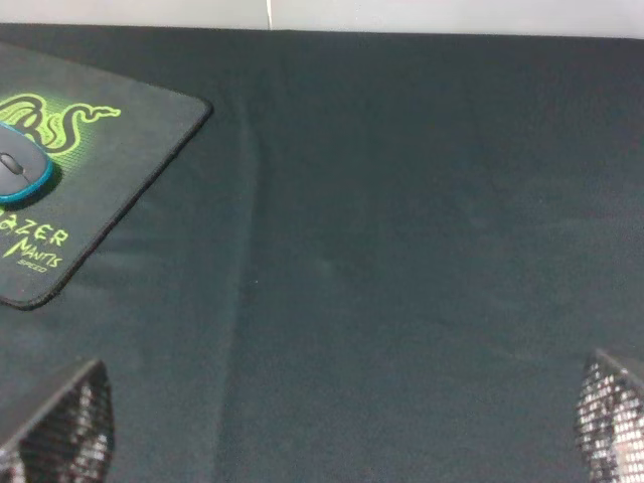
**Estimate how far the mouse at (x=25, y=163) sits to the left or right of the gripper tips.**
Best guess: 23 cm to the left.

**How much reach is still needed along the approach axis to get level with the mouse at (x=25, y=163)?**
Estimated 37 cm.

